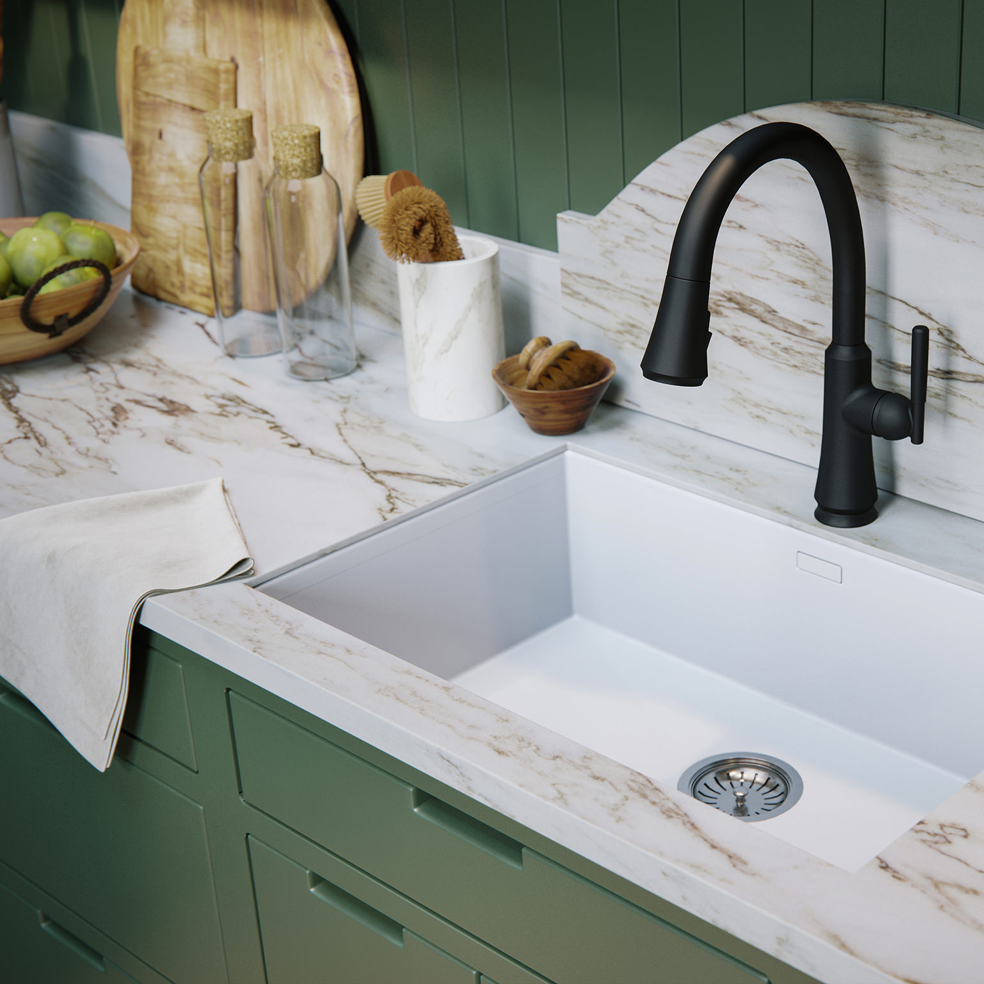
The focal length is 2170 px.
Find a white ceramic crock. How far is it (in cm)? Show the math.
Pixel: (452, 332)
Endpoints: (449, 420), (457, 230)
Apparent size = sqrt((457 - 449)^2 + (420 - 230)^2) = 190 px
Actual size ≈ 19.3 cm
Depth = focal length * actual size / apparent size = 2170 * 19.3 / 190 = 220.4 cm
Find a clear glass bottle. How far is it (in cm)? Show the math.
Pixel: (307, 259)
Endpoints: (295, 125), (324, 379)
Apparent size = sqrt((324 - 295)^2 + (379 - 125)^2) = 256 px
Actual size ≈ 27.7 cm
Depth = focal length * actual size / apparent size = 2170 * 27.7 / 256 = 234.8 cm
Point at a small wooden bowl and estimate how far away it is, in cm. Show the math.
Pixel: (555, 402)
Endpoints: (505, 398), (604, 394)
Apparent size = sqrt((604 - 505)^2 + (398 - 394)^2) = 99 px
Actual size ≈ 9.8 cm
Depth = focal length * actual size / apparent size = 2170 * 9.8 / 99 = 214.8 cm
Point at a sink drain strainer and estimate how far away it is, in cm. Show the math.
Pixel: (745, 784)
Endpoints: (681, 779), (801, 788)
Apparent size = sqrt((801 - 681)^2 + (788 - 779)^2) = 120 px
Actual size ≈ 10.8 cm
Depth = focal length * actual size / apparent size = 2170 * 10.8 / 120 = 195.3 cm
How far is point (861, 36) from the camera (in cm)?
193.2
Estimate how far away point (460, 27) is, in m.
2.249
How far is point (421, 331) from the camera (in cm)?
218.7
